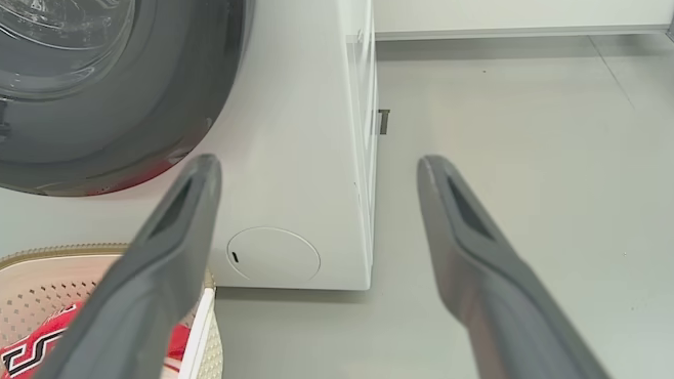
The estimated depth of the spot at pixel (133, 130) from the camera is 41 centimeters.
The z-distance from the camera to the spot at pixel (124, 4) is 40 centimeters.
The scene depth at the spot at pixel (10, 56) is 46 centimeters.
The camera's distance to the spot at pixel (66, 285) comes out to 55 centimeters.
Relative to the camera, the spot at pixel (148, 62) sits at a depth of 38 centimeters.
